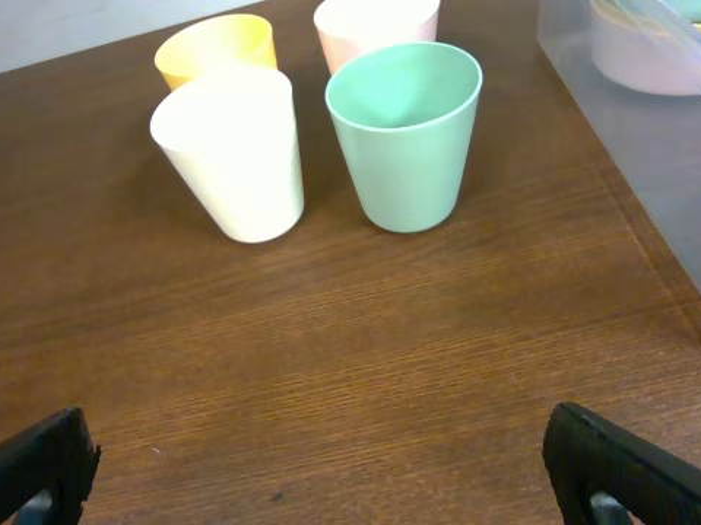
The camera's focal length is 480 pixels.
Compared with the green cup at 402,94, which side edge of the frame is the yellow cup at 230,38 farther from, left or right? Right
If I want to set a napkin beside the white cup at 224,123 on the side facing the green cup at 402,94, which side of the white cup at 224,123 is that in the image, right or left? Right
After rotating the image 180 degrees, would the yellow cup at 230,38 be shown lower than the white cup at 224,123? Yes
